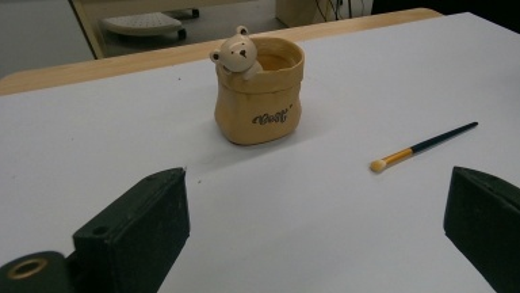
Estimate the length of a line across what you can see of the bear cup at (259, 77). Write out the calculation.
Real size ≈ 10.1 cm
Edge pixels: (256, 142), (262, 37)
Size in the image = sqrt((262 - 256)^2 + (142 - 37)^2) = 105 px
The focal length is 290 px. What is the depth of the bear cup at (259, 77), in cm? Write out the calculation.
Depth = focal length * real size / size in the image = 290 * 10.1 / 105 = 27.9 cm
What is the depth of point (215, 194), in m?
0.247
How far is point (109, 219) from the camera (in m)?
0.065
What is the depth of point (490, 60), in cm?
45.8
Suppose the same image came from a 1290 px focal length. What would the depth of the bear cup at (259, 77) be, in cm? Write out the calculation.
Depth = focal length * real size / size in the image = 1290 * 10.1 / 105 = 124.1 cm
